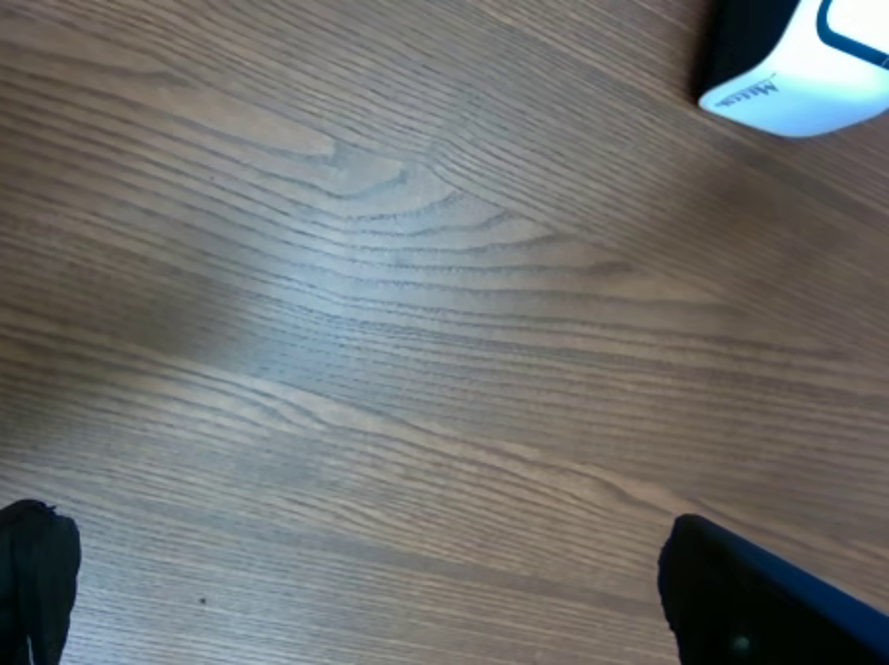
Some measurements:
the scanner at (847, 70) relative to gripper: right by 9.5 in, up by 1.8 in, forward by 10.3 in
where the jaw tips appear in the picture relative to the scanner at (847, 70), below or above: below
